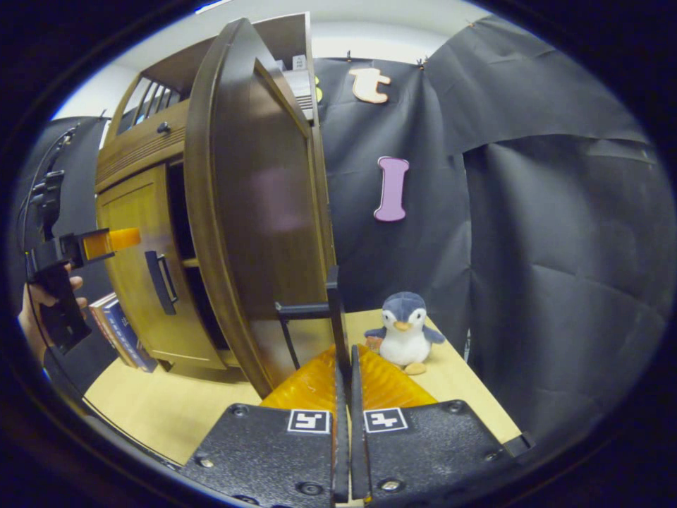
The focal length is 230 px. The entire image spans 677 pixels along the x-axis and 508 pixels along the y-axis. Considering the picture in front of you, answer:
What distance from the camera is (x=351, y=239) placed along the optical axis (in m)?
0.957

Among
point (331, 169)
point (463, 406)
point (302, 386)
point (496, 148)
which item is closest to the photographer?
point (463, 406)

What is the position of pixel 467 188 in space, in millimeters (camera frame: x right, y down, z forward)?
(515, -302, 771)

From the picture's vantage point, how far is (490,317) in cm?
70.4

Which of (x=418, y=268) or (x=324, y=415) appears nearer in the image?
(x=324, y=415)

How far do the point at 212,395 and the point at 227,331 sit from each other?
52.0cm

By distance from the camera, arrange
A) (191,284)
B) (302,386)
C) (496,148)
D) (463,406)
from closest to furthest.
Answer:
1. (463,406)
2. (302,386)
3. (191,284)
4. (496,148)

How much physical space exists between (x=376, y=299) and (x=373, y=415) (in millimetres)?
990

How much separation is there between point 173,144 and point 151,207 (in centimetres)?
13.5

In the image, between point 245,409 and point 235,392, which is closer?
point 245,409

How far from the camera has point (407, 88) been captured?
777 mm

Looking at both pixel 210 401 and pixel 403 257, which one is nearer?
pixel 210 401

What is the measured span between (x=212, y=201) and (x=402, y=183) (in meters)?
0.901

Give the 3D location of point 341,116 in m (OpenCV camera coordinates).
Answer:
(0.008, -0.674, 0.822)

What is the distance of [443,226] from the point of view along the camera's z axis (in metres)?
0.910

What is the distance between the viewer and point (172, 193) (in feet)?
1.055

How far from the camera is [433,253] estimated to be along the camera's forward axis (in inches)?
37.25

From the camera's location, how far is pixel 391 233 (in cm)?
94.3

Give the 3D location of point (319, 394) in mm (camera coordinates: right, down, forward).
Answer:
(-9, 70, 83)

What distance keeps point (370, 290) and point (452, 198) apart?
594 mm

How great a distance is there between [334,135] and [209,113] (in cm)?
90.5

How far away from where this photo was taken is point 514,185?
1.550ft

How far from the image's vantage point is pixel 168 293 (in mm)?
349
